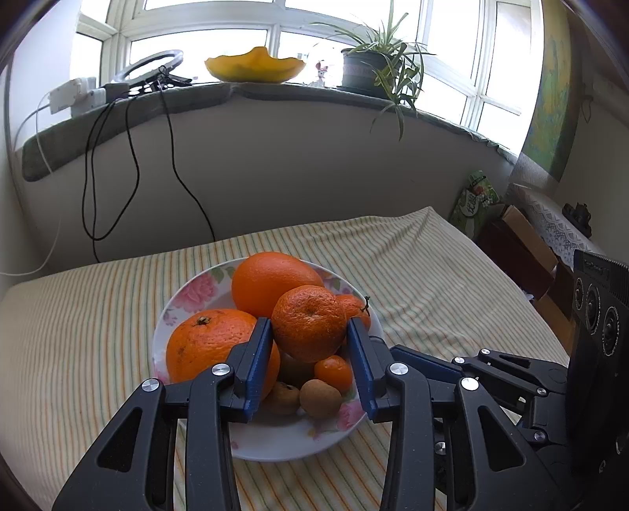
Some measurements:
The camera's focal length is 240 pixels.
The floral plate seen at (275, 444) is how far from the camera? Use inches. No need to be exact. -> 4
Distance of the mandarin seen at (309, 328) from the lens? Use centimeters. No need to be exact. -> 10
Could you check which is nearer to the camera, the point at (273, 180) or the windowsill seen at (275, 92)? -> windowsill seen at (275, 92)
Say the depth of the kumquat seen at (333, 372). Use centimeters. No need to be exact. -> 15
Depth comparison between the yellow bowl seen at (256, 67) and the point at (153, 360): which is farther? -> yellow bowl seen at (256, 67)
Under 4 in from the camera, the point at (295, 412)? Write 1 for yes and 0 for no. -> 0
